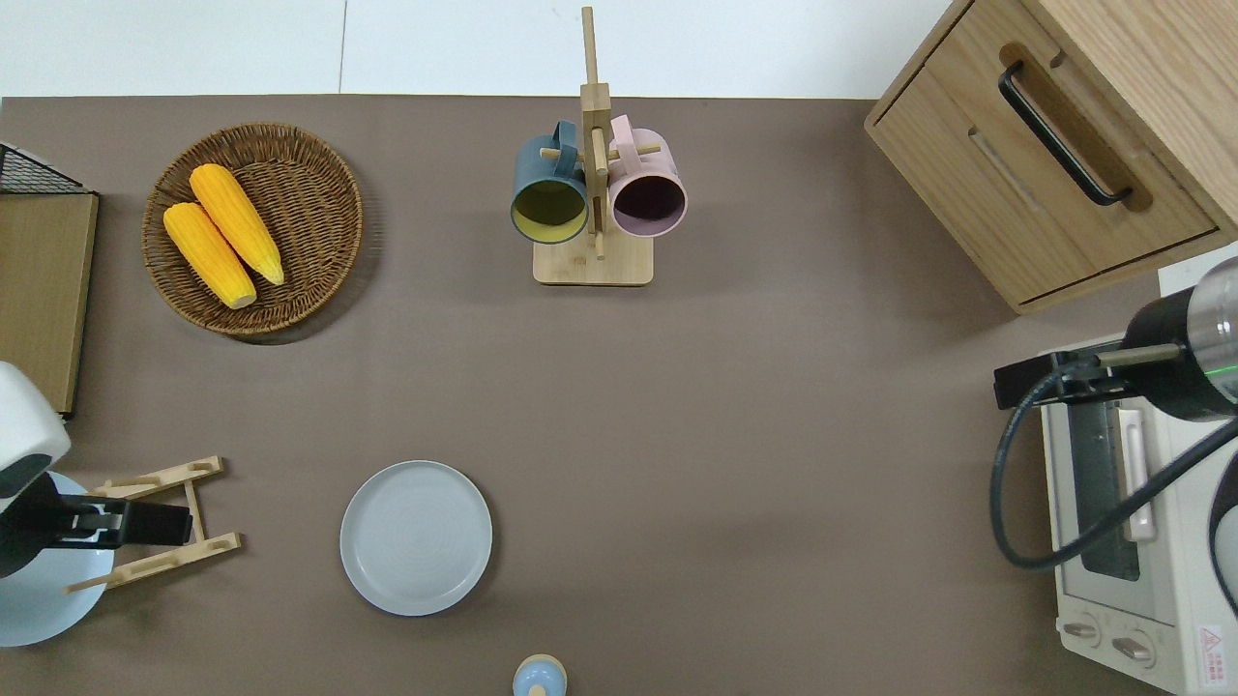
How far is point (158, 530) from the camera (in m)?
0.452
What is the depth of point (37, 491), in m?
0.401
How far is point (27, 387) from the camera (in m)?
0.365
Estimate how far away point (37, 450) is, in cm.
35.1
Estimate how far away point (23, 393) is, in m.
0.361
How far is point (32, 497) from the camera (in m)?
0.395
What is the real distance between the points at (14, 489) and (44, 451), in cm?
2.6
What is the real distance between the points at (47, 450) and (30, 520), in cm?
7.2
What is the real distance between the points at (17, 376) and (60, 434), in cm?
4.3
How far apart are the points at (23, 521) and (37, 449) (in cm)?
7.4
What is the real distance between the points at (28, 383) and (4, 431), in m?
0.032
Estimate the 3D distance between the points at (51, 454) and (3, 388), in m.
0.043
